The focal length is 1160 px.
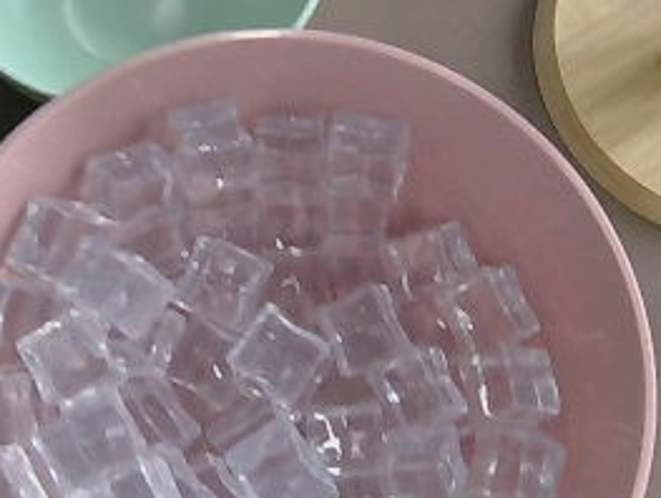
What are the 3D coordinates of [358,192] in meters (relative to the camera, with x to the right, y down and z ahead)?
(0.009, -0.018, 0.371)

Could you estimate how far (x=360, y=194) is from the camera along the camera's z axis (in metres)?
0.372

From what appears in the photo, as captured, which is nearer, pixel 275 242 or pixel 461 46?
pixel 275 242

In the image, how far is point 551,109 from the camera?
46.6cm

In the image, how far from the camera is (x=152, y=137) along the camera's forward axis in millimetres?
355

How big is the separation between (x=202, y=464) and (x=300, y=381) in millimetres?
40

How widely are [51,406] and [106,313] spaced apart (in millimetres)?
32

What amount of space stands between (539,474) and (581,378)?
1.28 inches

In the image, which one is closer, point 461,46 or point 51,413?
point 51,413

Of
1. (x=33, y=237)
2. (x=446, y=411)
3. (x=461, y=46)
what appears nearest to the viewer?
(x=33, y=237)

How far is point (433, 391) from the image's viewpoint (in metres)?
0.373

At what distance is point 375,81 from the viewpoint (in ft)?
1.169

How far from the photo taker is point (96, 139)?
0.345 meters

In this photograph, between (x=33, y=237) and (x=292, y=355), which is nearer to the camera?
(x=33, y=237)

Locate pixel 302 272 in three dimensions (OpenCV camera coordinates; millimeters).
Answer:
(-9, 8, 382)

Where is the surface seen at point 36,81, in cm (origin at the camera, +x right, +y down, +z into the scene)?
(-10.2, -5.8, 40.3)

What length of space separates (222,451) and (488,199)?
0.380 feet

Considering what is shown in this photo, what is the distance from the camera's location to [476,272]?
37.4cm

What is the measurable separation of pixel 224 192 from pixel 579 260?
0.368ft

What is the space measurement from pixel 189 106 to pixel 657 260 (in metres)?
0.200

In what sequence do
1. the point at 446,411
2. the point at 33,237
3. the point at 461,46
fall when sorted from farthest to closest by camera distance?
the point at 461,46 → the point at 446,411 → the point at 33,237

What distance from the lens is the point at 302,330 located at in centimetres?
37.8

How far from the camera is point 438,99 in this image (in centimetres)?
35.7
